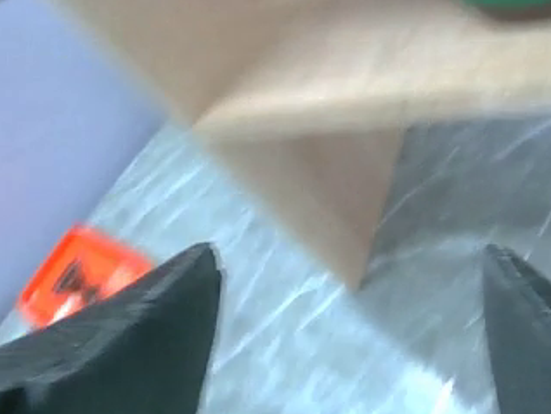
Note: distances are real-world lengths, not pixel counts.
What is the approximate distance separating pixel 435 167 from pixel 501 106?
11.07 inches

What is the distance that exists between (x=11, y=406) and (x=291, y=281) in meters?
0.52

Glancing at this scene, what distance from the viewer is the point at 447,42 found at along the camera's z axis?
0.33 metres

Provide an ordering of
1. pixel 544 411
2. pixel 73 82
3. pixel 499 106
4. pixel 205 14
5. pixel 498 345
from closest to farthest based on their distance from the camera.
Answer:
pixel 544 411 → pixel 498 345 → pixel 499 106 → pixel 205 14 → pixel 73 82

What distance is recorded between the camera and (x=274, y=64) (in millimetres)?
396

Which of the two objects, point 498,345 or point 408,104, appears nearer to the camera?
point 498,345

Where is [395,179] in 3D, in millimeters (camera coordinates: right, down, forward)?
(106, -24, 590)

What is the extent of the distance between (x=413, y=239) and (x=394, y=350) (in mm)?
94

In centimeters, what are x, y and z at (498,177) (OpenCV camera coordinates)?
(17.9, -2.4, 53.0)

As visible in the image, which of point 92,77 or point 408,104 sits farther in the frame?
point 92,77

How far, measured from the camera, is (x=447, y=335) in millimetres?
479

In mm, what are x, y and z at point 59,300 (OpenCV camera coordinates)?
(-218, 95, 738)

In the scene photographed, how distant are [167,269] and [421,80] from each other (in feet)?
0.73

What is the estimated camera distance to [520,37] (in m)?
0.30

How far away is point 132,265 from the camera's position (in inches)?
27.65

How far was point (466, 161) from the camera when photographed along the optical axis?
0.56 meters

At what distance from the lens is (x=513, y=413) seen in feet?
0.38

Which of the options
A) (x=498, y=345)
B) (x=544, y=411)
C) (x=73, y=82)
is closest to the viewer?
(x=544, y=411)

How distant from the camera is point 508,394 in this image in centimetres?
12.1

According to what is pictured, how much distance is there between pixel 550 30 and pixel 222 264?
422 millimetres

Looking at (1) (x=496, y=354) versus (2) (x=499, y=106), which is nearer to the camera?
(1) (x=496, y=354)

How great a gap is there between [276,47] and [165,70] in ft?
0.22

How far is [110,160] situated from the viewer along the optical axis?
33.71 inches
